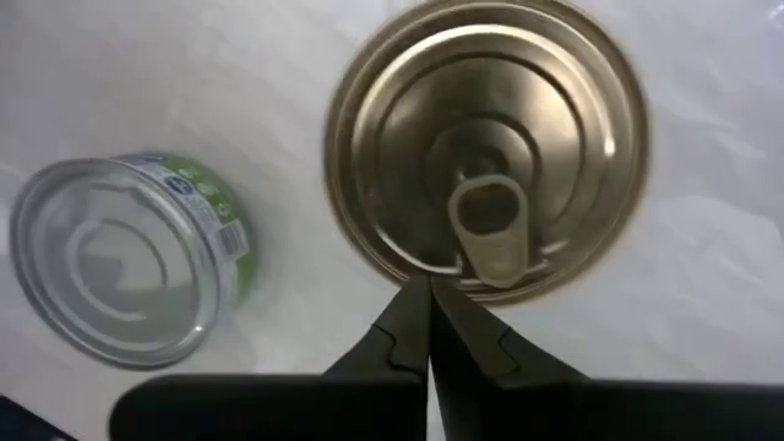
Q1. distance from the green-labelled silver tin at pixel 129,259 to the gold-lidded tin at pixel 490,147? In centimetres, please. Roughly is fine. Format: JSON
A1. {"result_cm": 14}

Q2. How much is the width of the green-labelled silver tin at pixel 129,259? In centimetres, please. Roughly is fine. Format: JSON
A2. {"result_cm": 9}

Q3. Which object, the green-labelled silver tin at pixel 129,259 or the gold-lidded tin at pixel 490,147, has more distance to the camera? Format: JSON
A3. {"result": "green-labelled silver tin"}

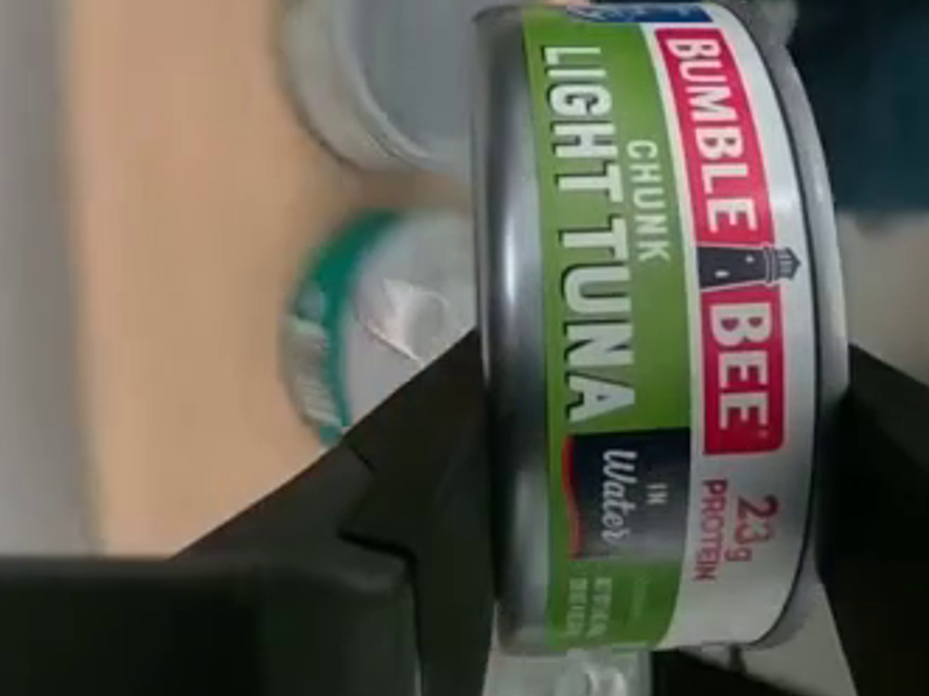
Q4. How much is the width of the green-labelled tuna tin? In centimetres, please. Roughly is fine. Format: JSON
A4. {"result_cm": 3}

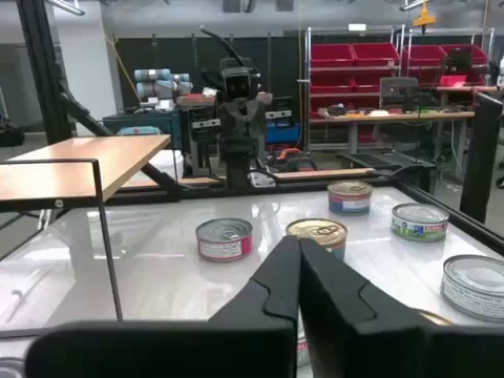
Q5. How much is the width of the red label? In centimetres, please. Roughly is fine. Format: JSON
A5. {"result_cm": 8}

